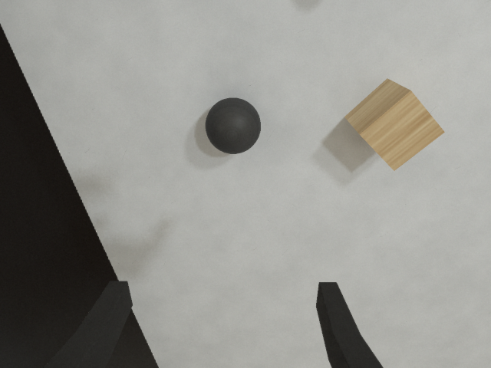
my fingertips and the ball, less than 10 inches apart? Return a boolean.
true
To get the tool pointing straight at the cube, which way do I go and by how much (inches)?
5.6 inches right; 0.4 inches up
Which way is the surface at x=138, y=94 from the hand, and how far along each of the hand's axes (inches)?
4.3 inches left; 1.0 inches up; 10.2 inches forward
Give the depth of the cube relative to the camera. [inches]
about 11.6 inches
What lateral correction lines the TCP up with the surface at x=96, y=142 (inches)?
6.6 inches left
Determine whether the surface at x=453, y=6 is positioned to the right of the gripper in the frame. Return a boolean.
true
